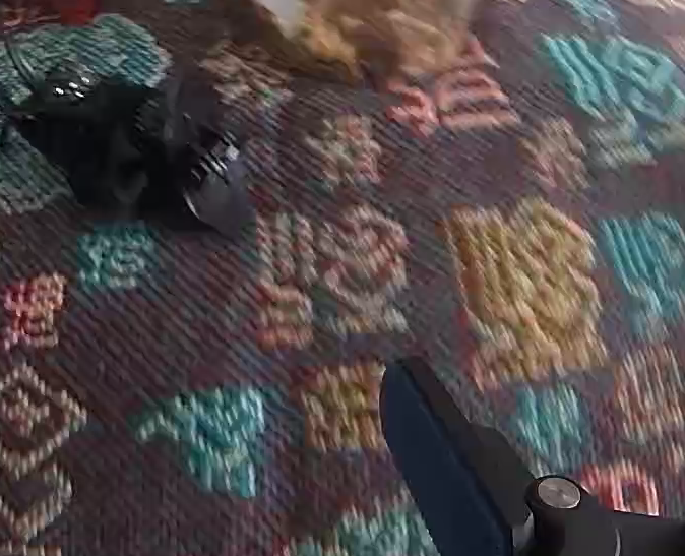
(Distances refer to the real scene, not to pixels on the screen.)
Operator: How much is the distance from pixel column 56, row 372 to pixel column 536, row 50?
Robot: 7.5 inches
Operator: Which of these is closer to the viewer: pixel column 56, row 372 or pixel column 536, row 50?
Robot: pixel column 56, row 372
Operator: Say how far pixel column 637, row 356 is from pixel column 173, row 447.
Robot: 4.9 inches
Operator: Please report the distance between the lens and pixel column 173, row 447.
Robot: 5.6 inches
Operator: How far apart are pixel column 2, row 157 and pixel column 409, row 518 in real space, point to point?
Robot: 6.5 inches
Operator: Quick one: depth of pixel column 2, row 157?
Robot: 7.1 inches
